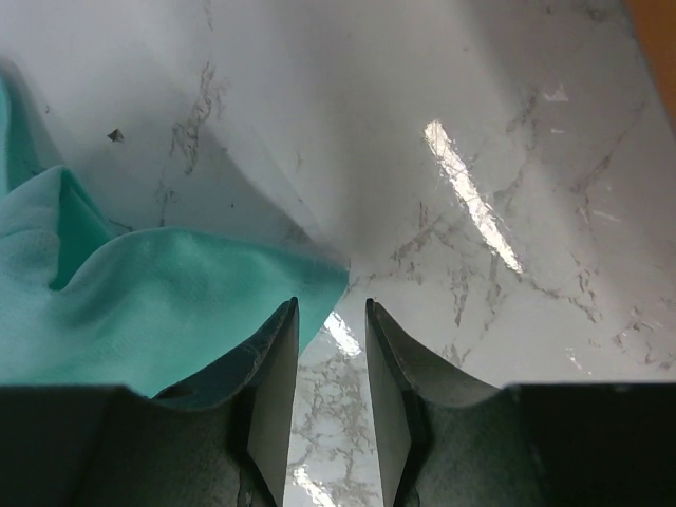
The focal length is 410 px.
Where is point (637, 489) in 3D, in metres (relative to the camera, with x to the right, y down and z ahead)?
(0.021, 0.017, 0.029)

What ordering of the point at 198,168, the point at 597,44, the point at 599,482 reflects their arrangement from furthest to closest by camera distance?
the point at 198,168
the point at 597,44
the point at 599,482

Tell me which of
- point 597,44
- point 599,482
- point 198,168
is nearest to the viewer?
point 599,482

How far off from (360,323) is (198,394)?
10.6 cm

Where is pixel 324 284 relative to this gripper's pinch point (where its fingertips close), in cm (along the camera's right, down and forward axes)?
(-0.3, -0.9, 1.4)

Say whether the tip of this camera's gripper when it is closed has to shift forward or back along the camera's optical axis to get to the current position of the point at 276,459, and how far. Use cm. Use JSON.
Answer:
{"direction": "back", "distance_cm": 5.3}

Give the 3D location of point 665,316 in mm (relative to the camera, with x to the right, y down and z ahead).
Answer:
(128, 24, 158)

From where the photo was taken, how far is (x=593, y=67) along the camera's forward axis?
13.1 cm

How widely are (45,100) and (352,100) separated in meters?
0.11

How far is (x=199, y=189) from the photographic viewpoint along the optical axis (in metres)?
0.16

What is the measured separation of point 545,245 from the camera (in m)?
0.15

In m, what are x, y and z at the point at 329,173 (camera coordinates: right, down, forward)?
(-0.003, -0.030, 0.152)

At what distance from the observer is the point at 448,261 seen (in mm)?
159

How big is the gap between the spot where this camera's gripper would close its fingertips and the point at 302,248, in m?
0.03

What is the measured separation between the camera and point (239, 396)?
0.07 meters

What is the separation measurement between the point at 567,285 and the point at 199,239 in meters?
0.14

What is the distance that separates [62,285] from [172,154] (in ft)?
0.19

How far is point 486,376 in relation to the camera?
0.17m

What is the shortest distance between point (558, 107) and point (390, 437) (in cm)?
11.9

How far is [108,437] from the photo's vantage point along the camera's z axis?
0.110 ft

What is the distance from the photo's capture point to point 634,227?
5.81 inches

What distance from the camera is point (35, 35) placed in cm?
14.5

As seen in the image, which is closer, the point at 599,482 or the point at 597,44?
the point at 599,482

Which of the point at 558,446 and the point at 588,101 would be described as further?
the point at 588,101

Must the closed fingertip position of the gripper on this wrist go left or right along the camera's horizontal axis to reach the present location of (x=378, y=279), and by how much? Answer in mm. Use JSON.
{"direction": "right", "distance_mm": 19}

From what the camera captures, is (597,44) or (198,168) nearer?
(597,44)

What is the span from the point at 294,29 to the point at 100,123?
3.16 inches
